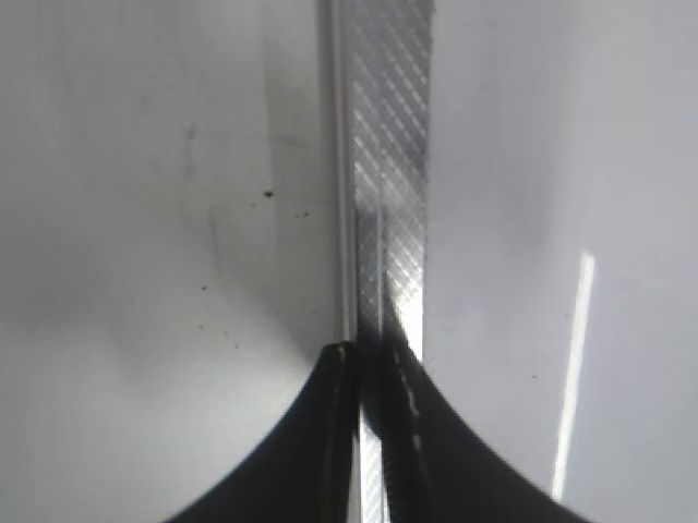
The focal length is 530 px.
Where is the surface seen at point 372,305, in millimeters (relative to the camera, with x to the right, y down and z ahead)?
(5, 14, 118)

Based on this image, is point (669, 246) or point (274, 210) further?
point (669, 246)

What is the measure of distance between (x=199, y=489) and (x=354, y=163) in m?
0.09

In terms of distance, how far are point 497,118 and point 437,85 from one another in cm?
1.6

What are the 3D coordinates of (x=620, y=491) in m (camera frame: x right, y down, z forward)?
(0.084, 0.077, 0.168)

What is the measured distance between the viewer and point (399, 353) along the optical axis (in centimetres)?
10.9

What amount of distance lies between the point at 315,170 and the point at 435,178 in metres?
0.03

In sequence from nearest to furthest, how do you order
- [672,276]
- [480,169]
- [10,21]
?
1. [10,21]
2. [480,169]
3. [672,276]

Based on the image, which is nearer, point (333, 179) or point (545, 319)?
point (333, 179)

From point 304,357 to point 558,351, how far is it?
6.9 centimetres

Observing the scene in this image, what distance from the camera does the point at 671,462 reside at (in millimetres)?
169

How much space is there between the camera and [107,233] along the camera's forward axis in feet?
0.36

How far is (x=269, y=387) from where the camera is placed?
13.0cm

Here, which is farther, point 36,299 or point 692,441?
point 692,441

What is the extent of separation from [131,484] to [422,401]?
83mm

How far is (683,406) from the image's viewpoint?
6.40 inches

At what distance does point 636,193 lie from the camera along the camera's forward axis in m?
0.14

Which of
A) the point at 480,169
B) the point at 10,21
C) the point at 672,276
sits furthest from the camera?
the point at 672,276

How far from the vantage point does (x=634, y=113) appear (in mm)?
127

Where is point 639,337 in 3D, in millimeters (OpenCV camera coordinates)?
(80, 26, 150)

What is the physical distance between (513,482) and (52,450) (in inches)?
4.17

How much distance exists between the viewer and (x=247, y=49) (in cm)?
10.6

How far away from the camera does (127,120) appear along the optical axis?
0.10 meters
